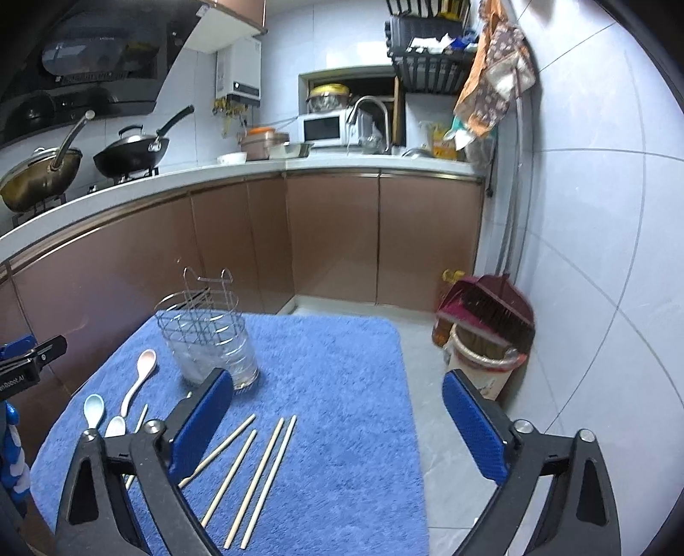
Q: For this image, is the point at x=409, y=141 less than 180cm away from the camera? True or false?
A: True.
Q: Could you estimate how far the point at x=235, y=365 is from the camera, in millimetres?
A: The camera sees the point at x=235, y=365 at a depth of 347mm.
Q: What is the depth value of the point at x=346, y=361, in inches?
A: The distance from the camera to the point at x=346, y=361 is 17.1in.
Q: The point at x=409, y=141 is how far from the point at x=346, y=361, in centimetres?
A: The straight-line distance between the point at x=346, y=361 and the point at x=409, y=141 is 145.5cm.
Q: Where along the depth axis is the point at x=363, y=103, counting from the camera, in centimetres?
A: The distance from the camera to the point at x=363, y=103 is 126.2cm.
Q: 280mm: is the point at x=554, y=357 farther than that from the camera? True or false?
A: True.
